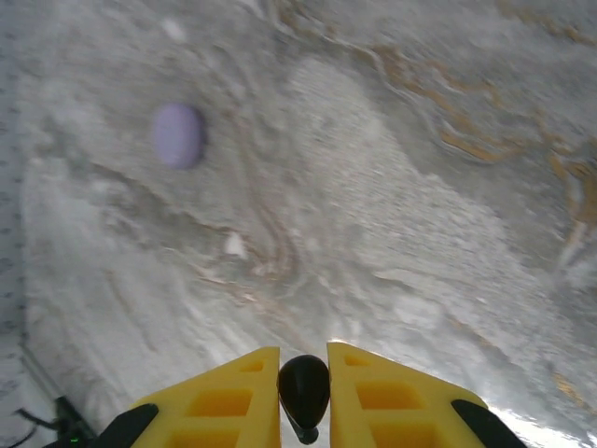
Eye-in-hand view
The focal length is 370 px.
Relative to the camera, the table at pixel (392, 186) sits at a depth of 18.0 centimeters.
Measured from the camera, point (416, 20) is 16.6 centimeters away.
The camera's distance to point (373, 173) comes out to 18.6 centimeters.
In camera coordinates, point (497, 249) has a depth of 15.2 centimeters.
Relative to the camera, point (38, 230) sits at a depth of 54.6 centimeters.
Point (486, 176) sits 15.3 centimeters from the camera.
